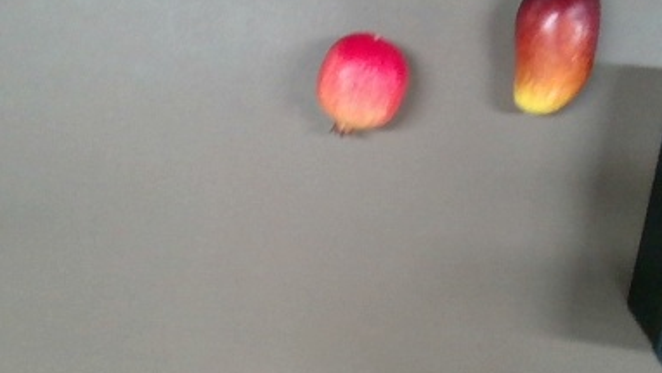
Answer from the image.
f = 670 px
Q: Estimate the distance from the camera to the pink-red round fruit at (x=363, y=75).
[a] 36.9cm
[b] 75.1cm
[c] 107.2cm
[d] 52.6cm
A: [d]
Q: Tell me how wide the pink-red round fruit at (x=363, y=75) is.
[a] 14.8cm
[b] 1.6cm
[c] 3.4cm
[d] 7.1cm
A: [d]
